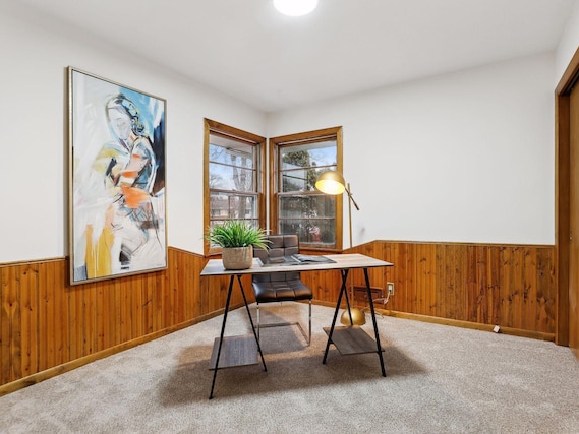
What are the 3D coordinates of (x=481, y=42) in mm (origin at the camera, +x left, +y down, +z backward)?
(-1609, -1464, -2672)

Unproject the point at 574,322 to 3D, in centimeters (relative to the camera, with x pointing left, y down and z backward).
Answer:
(-219, 81, -243)

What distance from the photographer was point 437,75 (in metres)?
3.33

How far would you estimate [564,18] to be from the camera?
7.64 feet

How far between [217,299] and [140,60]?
8.23 feet

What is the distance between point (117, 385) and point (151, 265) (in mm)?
1044

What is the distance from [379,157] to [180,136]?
216 cm

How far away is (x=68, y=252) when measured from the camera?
2.45 m

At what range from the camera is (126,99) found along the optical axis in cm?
279

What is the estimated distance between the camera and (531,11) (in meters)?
2.26

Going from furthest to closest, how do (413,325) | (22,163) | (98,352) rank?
(413,325) → (98,352) → (22,163)

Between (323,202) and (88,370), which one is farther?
(323,202)

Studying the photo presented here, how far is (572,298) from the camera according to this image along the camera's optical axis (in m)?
2.52

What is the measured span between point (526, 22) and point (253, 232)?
8.38 ft

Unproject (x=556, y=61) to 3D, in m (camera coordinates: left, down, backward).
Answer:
(-2.32, -1.35, -2.76)

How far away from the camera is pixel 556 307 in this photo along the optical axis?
2.76 meters

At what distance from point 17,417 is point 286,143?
3642mm

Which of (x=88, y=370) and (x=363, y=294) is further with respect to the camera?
(x=363, y=294)

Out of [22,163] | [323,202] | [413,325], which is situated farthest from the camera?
[323,202]

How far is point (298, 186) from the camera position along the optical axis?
439 centimetres

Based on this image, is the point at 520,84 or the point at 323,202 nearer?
the point at 520,84

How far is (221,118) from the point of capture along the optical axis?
3.81m

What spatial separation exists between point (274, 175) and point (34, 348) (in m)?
3.07
